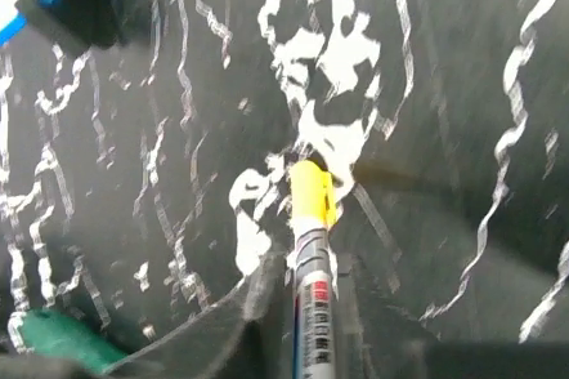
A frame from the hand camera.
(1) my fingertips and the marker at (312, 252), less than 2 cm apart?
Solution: yes
